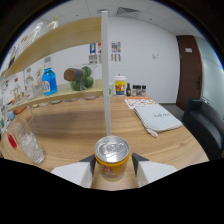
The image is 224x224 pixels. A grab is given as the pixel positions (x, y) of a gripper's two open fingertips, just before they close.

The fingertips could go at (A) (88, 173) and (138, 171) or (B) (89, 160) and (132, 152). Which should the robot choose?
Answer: B

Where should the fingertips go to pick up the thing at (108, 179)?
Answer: [[90, 157], [133, 156]]

